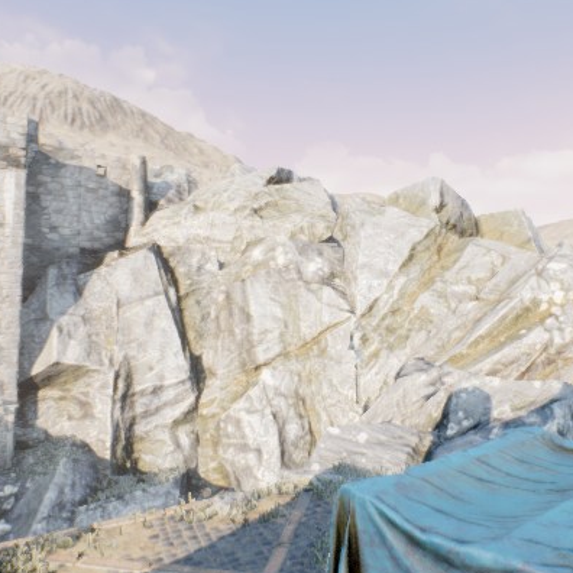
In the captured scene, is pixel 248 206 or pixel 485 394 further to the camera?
pixel 248 206

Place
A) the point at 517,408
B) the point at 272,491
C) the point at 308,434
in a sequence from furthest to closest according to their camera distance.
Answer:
the point at 308,434, the point at 517,408, the point at 272,491

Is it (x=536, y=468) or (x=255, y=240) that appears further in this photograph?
(x=255, y=240)

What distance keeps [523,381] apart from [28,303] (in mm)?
26103

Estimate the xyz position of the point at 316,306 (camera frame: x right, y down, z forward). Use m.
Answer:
(1.68, 1.02, 24.57)

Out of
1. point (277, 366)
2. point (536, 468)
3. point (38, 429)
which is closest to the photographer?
point (536, 468)

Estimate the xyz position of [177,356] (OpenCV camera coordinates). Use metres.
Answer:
(-5.84, 3.84, 26.83)

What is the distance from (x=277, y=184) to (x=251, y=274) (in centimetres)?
1178

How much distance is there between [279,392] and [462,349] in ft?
31.1

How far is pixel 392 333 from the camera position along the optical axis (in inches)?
894

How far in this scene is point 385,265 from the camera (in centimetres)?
2439

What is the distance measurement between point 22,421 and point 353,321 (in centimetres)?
1767

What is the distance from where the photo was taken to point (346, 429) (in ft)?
48.9

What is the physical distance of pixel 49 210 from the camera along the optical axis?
2917cm

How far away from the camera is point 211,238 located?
30.5m

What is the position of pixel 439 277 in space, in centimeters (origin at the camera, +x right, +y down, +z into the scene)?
(808, -49, 2349)

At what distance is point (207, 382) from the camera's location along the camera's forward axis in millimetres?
26520

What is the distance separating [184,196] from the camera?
1316 inches

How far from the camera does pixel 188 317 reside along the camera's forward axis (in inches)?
1125

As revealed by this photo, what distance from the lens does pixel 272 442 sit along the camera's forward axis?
22.2 m

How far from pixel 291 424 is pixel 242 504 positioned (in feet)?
37.1

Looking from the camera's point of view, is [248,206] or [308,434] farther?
[248,206]

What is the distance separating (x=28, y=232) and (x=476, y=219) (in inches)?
1072
